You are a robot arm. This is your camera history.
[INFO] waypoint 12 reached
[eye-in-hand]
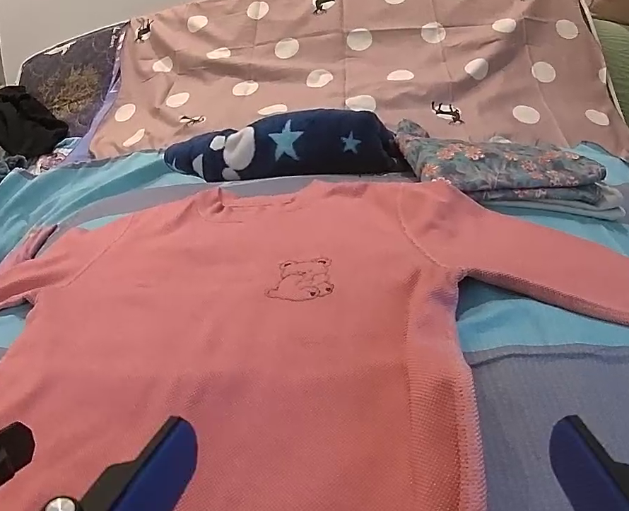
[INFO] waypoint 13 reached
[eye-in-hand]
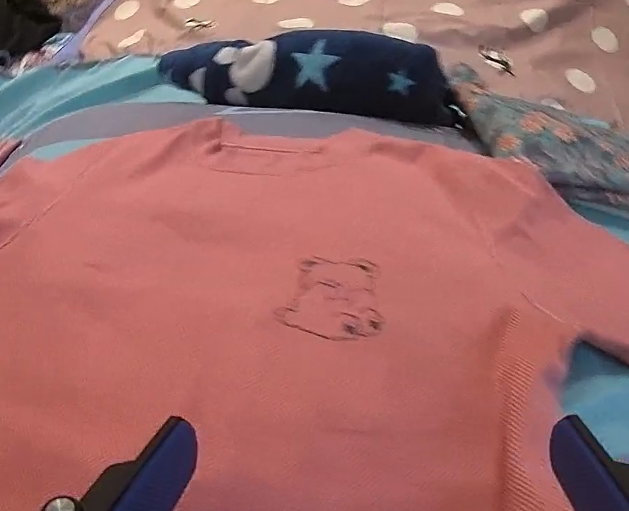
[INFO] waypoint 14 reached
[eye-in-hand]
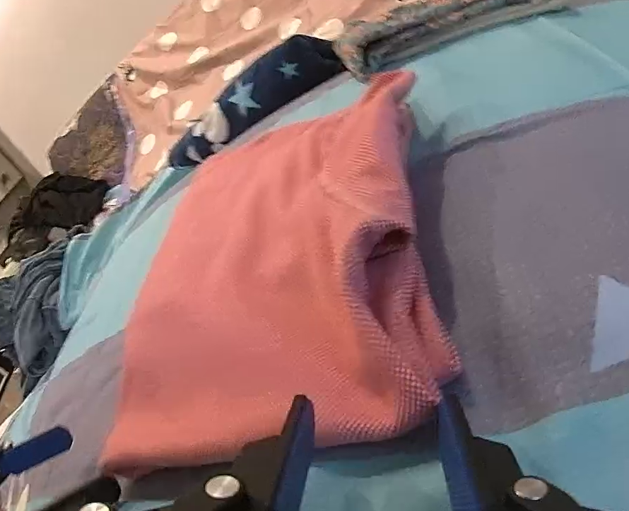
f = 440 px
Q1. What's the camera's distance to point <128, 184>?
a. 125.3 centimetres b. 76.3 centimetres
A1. a

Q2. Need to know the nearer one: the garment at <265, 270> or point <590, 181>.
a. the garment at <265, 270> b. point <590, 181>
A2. b

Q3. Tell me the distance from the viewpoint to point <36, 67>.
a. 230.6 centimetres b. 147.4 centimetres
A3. b

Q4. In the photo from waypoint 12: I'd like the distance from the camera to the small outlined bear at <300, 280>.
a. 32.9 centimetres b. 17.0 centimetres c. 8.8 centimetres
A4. a

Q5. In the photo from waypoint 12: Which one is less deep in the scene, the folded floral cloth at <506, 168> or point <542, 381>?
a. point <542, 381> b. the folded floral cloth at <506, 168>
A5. a

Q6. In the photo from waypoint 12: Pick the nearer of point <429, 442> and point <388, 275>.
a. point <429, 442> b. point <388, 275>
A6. a

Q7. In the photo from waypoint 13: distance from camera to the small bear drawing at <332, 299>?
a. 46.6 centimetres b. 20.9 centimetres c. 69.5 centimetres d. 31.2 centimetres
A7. b

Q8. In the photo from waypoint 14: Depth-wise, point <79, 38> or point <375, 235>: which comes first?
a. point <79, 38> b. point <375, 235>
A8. b

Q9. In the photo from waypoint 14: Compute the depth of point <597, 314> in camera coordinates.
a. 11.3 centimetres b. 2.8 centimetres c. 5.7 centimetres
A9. a

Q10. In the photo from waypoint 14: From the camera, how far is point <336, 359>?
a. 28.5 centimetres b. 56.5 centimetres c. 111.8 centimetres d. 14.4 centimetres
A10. d

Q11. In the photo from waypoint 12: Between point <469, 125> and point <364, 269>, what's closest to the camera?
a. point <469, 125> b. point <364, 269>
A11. b

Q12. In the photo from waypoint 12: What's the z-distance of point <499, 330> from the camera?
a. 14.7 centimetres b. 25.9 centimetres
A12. b

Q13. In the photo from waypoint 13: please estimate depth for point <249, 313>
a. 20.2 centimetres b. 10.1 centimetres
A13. a

